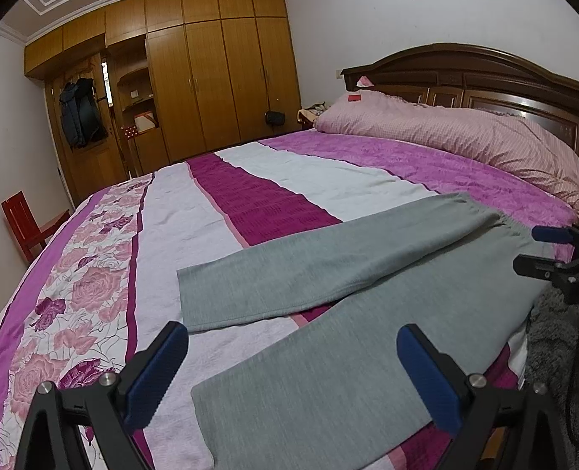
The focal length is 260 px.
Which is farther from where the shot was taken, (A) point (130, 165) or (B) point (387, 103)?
(A) point (130, 165)

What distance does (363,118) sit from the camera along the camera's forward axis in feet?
4.22

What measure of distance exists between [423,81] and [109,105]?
10.382 feet

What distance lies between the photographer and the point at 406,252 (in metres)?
0.35

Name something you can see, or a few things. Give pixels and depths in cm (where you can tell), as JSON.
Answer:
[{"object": "pink pillow", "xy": [470, 137], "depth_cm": 76.2}, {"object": "dark wooden headboard", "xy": [491, 78]}]

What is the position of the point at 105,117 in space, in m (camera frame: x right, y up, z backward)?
(-2.127, 1.411, -2.216)

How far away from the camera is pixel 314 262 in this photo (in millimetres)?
370

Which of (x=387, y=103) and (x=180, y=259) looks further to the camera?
(x=387, y=103)

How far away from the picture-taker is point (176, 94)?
7.264 ft

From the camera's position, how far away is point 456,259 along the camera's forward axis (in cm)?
32.8

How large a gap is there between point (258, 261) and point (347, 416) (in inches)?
10.52

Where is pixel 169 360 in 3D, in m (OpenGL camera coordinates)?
(-0.049, -0.050, -0.088)

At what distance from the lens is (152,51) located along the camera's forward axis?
1877 mm

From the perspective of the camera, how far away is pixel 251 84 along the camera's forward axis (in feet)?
8.29

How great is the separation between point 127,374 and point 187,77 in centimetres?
289.8

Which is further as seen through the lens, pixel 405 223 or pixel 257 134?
pixel 257 134

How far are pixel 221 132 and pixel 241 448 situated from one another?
286.3 centimetres

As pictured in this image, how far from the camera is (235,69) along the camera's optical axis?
2.37 meters
